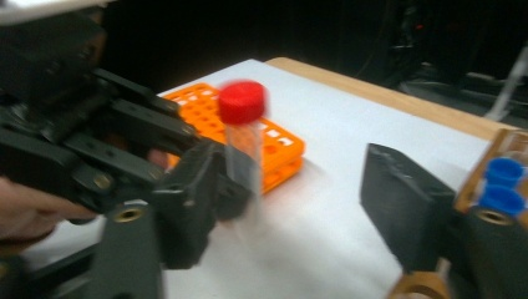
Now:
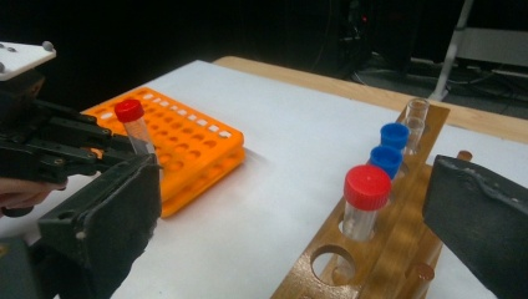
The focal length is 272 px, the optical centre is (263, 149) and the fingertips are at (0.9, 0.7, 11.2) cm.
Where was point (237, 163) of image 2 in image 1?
[294, 172]
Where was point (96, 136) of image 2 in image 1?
[173, 136]
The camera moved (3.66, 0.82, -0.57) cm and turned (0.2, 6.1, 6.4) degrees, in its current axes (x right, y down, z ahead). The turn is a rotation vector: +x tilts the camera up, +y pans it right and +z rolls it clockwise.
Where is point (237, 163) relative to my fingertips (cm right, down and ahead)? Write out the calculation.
Same point in image 1: (294, 172)
Lens distortion: small
Without the rotation = (294, 172) rotated by (-0.2, -6.1, -6.4) degrees = (267, 171)
Parallax in x = 267 - 237 = 30 px
Pixels from centre = 267 - 263 = 4 px
Depth = (focal length * move right - pixels from centre * move ahead) / parallax = (272 * 3.66 - 4 * (-0.57)) / 30 = (995.52 - (-2.28)) / 30 = 997.8 / 30 = 33.3 cm
Right of the camera = (x - centre x) * depth / focal length = (237 - 263) * 33.3 / 272 = -3.2 cm
Down from the camera = (y - centre y) * depth / focal length = (163 - 149) * 33.3 / 272 = 1.7 cm
Offset = (right, down, depth) - fingertips = (-3.2, 1.7, 33.3) - (0.9, 0.7, 11.2) = (-4.1, 1.0, 22.1) cm
Is that point where the fingertips would close? no
